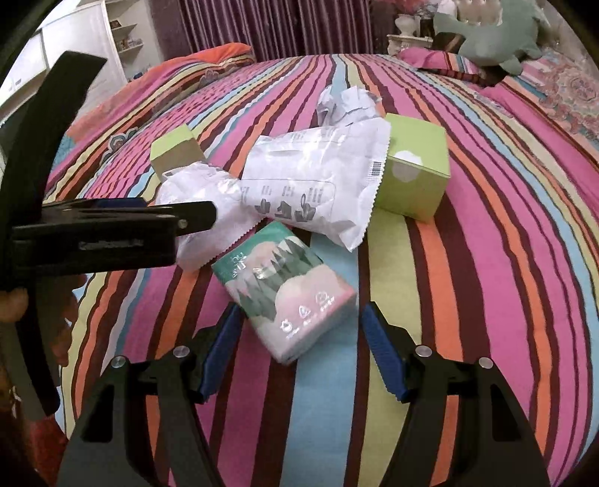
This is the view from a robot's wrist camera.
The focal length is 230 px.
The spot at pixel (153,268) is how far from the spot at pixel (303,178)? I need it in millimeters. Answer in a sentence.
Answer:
The spot at pixel (153,268) lies at a distance from the spot at pixel (303,178) of about 143 mm.
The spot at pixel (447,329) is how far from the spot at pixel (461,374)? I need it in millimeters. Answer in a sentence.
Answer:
The spot at pixel (447,329) lies at a distance from the spot at pixel (461,374) of about 53 mm.
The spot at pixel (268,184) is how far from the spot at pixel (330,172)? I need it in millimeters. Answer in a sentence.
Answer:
The spot at pixel (268,184) lies at a distance from the spot at pixel (330,172) of about 42 mm.
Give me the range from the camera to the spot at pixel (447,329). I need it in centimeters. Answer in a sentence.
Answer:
Relative to the camera, the spot at pixel (447,329) sits at a depth of 10.7 cm.
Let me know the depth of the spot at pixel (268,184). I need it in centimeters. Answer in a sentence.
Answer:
In camera coordinates, the spot at pixel (268,184) has a depth of 14.7 cm.
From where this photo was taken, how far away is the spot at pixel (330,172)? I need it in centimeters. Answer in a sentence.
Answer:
Relative to the camera, the spot at pixel (330,172) sits at a depth of 13.2 cm.
